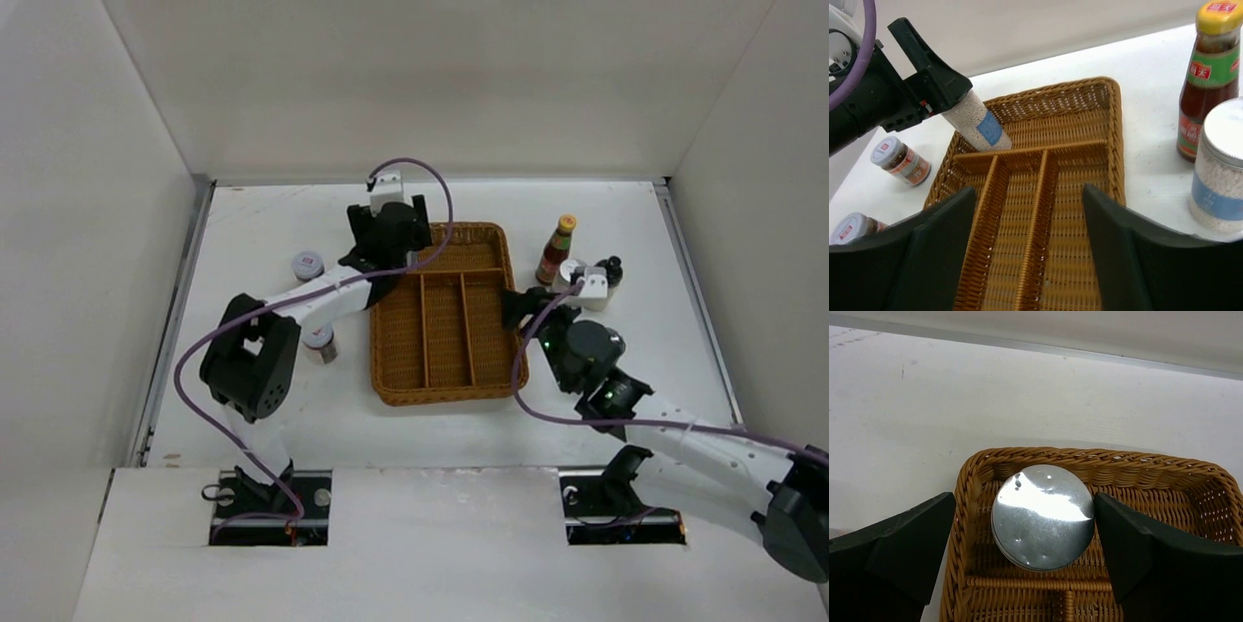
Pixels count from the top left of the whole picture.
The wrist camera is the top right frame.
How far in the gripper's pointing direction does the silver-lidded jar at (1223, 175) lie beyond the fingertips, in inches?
The silver-lidded jar at (1223, 175): 1.2 in.
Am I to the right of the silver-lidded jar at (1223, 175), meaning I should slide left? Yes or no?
No
